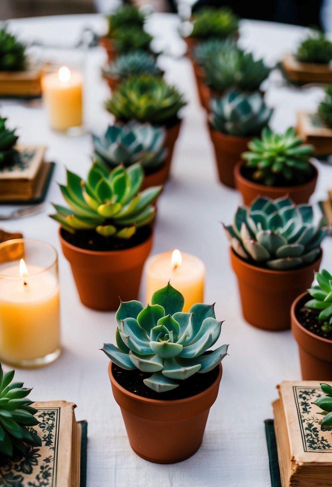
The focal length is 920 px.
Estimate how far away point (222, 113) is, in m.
1.153
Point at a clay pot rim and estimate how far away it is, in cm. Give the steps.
Position in the image: (164, 401)
Edges: (112, 383), (213, 388)
Apparent span = √((213 − 112)² + (388 − 383)²) = 101 px
Real span ≈ 7.5 cm
Distance = focal length × real span ÷ apparent span = 920 × 7.5 ÷ 101 = 68.3 cm
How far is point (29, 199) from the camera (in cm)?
107.4
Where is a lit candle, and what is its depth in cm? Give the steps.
Position in the image: (63, 98)
Edges: (61, 67), (65, 130)
Apparent span = √((65 − 61)² + (130 − 67)²) = 63 px
Real span ≈ 9.1 cm
Distance = focal length × real span ÷ apparent span = 920 × 9.1 ÷ 63 = 132.9 cm
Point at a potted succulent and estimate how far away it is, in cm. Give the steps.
Position in the image: (165, 374)
Edges: (165, 461), (168, 284)
Apparent span = √((168 − 165)² + (461 − 284)²) = 177 px
Real span ≈ 13.4 cm
Distance = focal length × real span ÷ apparent span = 920 × 13.4 ÷ 177 = 69.6 cm
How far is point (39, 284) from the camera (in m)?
0.796
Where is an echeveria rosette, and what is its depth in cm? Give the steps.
Position in the image: (165, 339)
Edges: (104, 344), (227, 345)
Apparent span = √((227 − 104)² + (345 − 344)²) = 123 px
Real span ≈ 9.3 cm
Distance = focal length × real span ÷ apparent span = 920 × 9.3 ÷ 123 = 69.6 cm
